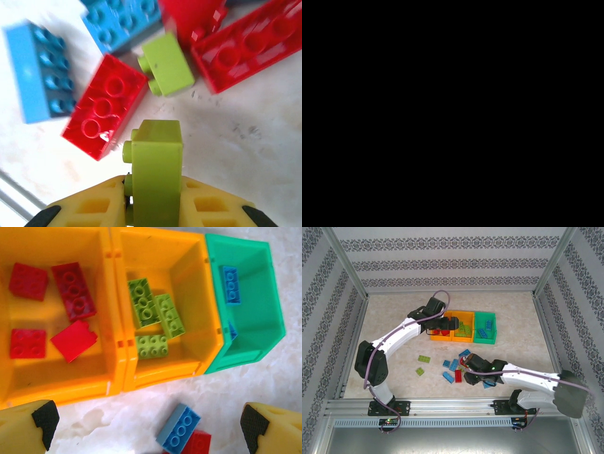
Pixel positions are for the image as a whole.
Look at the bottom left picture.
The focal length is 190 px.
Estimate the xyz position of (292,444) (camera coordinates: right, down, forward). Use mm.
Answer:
(48, 35, 64)

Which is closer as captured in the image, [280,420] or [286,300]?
[280,420]

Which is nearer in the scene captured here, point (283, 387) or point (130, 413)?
point (130, 413)

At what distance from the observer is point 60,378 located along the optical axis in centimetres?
22.2

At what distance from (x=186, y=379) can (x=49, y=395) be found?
0.629 feet

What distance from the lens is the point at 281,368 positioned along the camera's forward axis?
0.386 metres

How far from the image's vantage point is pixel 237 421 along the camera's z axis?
32.6cm

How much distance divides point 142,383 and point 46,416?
14.6cm

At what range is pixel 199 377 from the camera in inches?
11.96

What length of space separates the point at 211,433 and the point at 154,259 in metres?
0.282

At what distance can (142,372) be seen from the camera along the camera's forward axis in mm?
220

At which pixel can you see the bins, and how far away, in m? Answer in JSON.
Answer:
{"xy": [117, 364], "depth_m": 0.178}

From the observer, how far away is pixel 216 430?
30.7cm

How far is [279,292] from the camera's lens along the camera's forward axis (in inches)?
16.08

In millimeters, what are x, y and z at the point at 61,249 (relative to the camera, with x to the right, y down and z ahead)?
(-97, -98, 199)

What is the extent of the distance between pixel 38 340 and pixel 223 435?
311mm

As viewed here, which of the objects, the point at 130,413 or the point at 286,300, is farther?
the point at 286,300

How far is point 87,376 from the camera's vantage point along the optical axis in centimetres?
23.4
